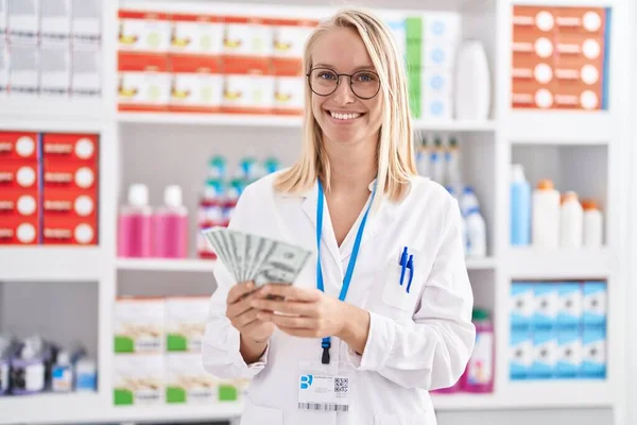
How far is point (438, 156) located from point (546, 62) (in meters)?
0.57

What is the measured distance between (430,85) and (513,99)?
352mm

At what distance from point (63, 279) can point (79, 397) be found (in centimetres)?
47

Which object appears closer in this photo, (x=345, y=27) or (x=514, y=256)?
(x=345, y=27)

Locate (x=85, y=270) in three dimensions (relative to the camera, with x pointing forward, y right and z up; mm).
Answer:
(2871, -890, -221)

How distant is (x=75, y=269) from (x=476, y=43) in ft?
5.93

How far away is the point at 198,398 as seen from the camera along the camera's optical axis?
9.59 ft

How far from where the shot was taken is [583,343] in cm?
310

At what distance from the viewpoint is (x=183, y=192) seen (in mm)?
3275

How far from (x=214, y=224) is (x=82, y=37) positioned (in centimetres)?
87

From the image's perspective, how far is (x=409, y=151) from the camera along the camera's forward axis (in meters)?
1.66

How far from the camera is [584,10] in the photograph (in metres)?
3.06

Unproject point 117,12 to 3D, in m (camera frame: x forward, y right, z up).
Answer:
(2.84, -0.76, 0.76)

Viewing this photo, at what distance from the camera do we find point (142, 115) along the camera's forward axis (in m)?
2.88

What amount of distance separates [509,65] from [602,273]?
93 cm

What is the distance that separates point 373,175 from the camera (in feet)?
5.40

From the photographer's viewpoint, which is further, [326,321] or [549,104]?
[549,104]

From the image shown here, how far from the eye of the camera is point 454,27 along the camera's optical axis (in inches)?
129

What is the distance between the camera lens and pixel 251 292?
132 centimetres

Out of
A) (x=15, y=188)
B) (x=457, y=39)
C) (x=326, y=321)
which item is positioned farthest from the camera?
(x=457, y=39)

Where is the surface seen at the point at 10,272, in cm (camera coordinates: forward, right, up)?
(282, -116, -23)

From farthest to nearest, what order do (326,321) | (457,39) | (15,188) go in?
(457,39)
(15,188)
(326,321)

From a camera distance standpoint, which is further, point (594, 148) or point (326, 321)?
point (594, 148)
